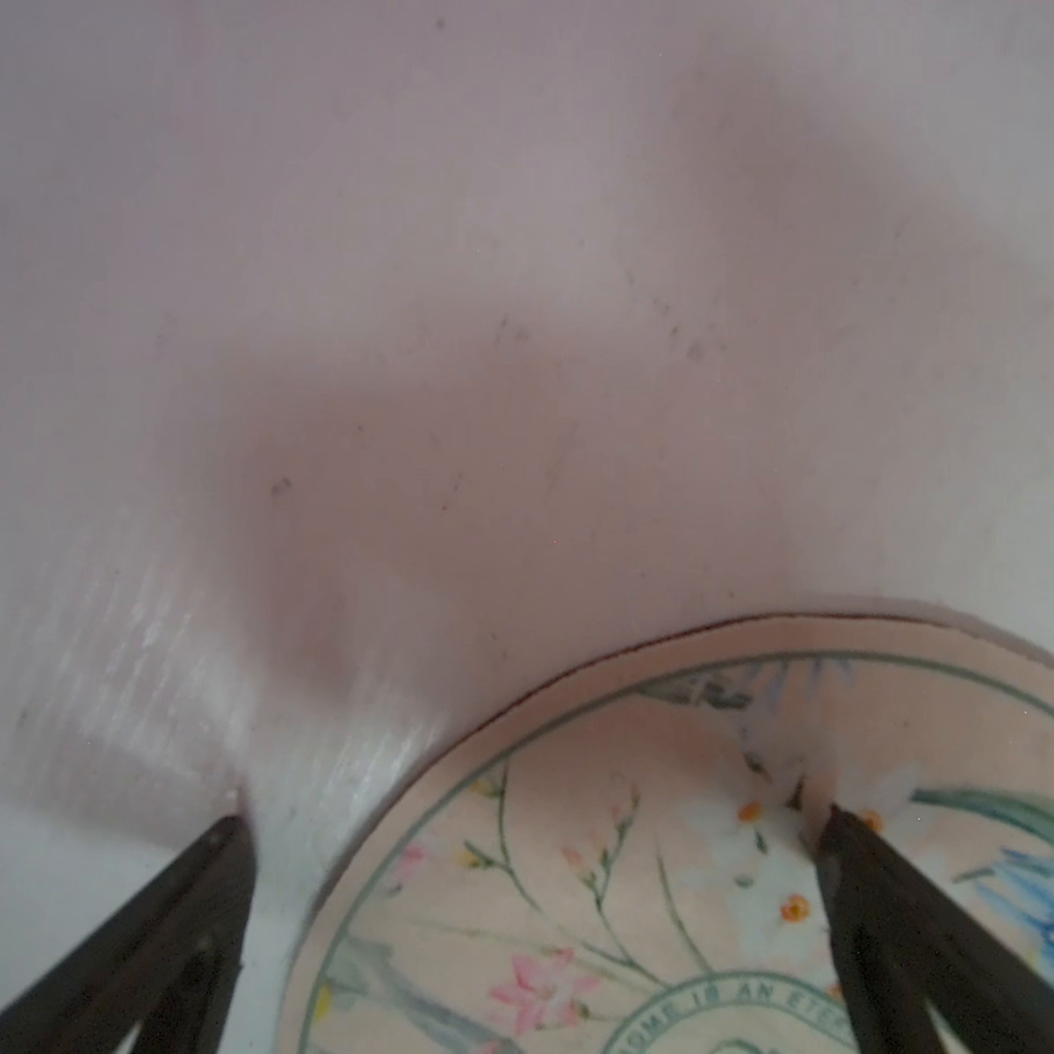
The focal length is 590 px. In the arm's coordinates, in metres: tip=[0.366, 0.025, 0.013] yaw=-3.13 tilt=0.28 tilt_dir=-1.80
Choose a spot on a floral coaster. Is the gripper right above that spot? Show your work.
Floral coaster: pixel (578, 898)
Spot straight below the gripper: (528, 841)
Gap right in the image ≈ 0.008 m
Gap up in the image ≈ -0.010 m
Image right, in the arm's axes = (cos(yaw), sin(yaw)) = (cos(-3.13), sin(-3.13)) = (-1.000, -0.012)
Image up, in the arm's axes = (-sin(yaw), cos(yaw)) = (0.012, -1.000)
Move = gap right × image right + gap up × image up = 0.008 × (-1.000, -0.012) + (-0.010) × (0.012, -1.000) = (-0.008, 0.010) m
New position = tip + move = (0.366, 0.025) + (-0.008, 0.010) = (0.358, 0.035) m
Distance to move = √((-0.008)² + 0.010²) = 0.013 m
Lined up (within 0.02 m)? 0.013 < 0.02, so yes
